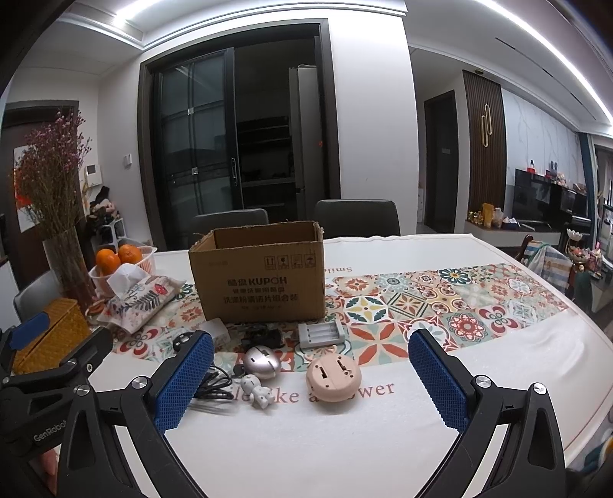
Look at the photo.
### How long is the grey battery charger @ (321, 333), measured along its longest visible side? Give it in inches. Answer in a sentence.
The estimated length of the grey battery charger @ (321, 333) is 3.1 inches.

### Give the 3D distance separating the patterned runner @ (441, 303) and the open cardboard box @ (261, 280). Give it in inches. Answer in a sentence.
As the crow flies, the patterned runner @ (441, 303) to the open cardboard box @ (261, 280) is 14.5 inches.

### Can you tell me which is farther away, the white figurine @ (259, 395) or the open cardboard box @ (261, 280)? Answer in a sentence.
Of the white figurine @ (259, 395) and the open cardboard box @ (261, 280), the more distant from the viewpoint is the open cardboard box.

